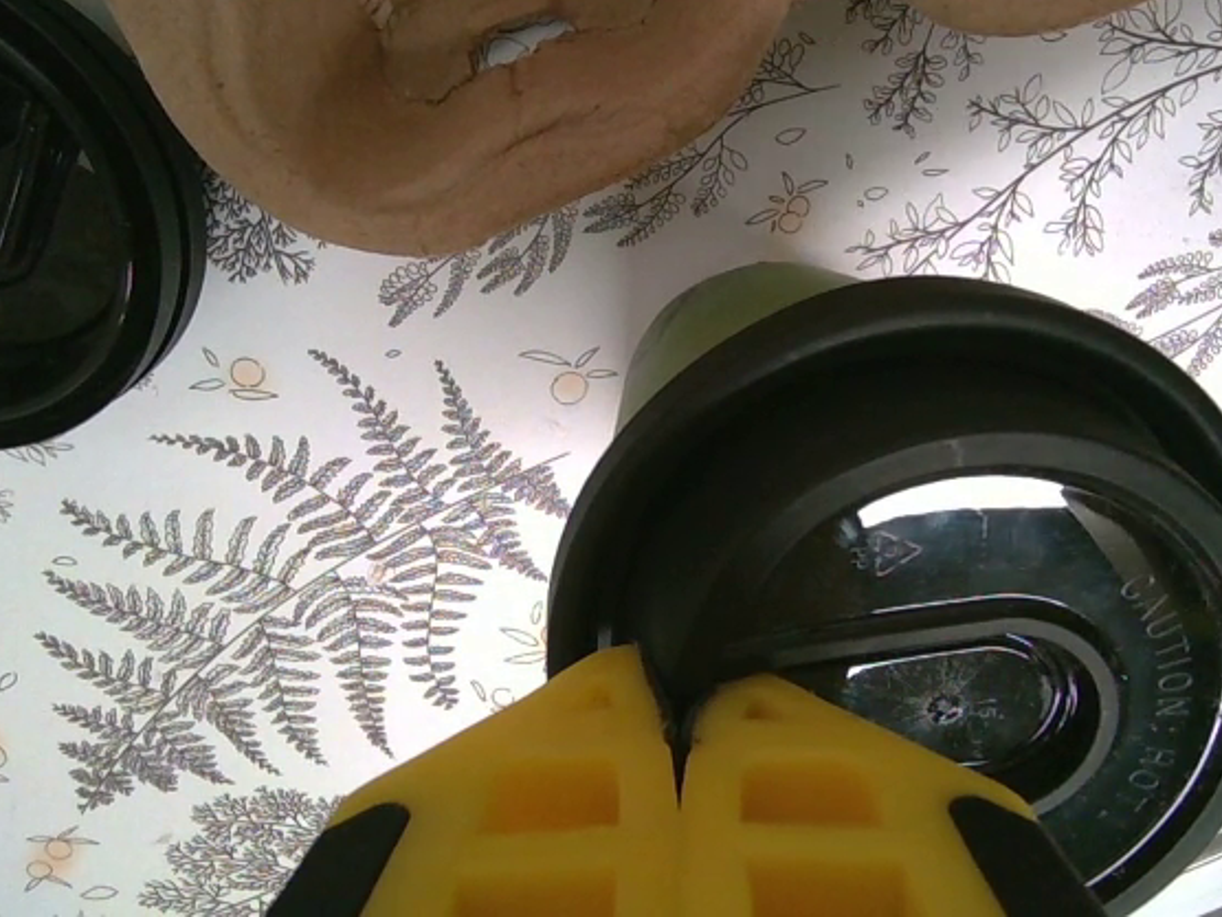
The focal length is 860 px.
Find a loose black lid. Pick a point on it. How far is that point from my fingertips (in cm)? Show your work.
Where the fingertips would meet: pixel (678, 704), depth ≈ 9.4 cm
Loose black lid: pixel (42, 216), depth ≈ 16.5 cm
Ahead = object depth - fingertip depth = 16.5 - 9.4 = 7.1 cm
Right of the fingertips ≈ -12.3 cm
Down from the fingertips ≈ -6.8 cm
Total distance = √(ahead² + right² + down²) = √(7.1² + (-12.3)² + (-6.8)²) = 15.7 cm
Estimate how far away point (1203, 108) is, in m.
0.19
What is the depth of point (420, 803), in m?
0.06
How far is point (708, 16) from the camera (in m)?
0.14
